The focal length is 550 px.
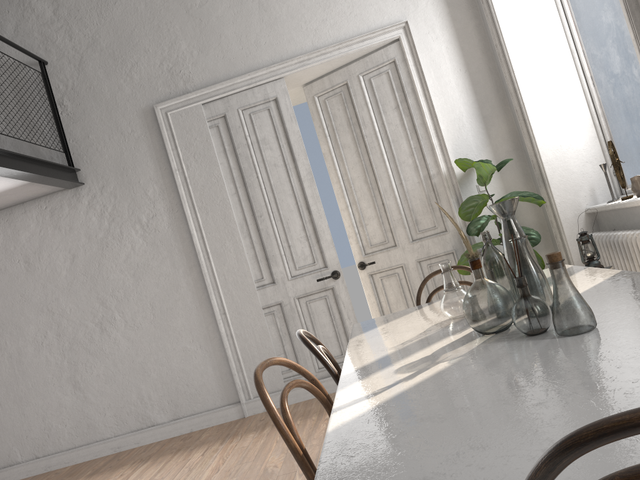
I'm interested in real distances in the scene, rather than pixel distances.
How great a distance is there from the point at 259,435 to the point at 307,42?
335 cm

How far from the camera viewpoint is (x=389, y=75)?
4968 millimetres

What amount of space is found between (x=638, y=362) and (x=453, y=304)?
3.40 ft

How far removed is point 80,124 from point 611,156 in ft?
14.5

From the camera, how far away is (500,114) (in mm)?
4770

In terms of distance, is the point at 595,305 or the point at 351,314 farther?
the point at 351,314

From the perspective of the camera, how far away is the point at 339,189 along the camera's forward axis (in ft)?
17.4

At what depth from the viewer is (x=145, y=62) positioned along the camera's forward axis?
507cm

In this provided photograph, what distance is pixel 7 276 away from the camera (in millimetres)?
5199

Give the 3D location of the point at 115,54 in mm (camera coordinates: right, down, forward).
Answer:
(-1883, -1749, 5100)

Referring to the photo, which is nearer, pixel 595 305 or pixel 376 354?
pixel 595 305

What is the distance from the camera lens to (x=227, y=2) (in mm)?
4999

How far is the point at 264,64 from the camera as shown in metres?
4.97

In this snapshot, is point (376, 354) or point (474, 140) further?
point (474, 140)

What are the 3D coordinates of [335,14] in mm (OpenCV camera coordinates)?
(135, -2036, 4904)

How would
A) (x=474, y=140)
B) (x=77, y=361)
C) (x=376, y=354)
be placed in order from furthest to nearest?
(x=77, y=361) > (x=474, y=140) > (x=376, y=354)

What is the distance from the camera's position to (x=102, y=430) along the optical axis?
511 centimetres

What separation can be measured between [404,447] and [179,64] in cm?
473

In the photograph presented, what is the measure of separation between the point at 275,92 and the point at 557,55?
2.35m

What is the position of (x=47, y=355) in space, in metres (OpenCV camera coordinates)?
(-2.54, 1.04, 5.16)

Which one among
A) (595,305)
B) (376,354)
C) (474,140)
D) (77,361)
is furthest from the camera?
(77,361)

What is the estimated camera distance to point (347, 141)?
523 centimetres

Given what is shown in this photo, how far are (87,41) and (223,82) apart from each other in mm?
1370
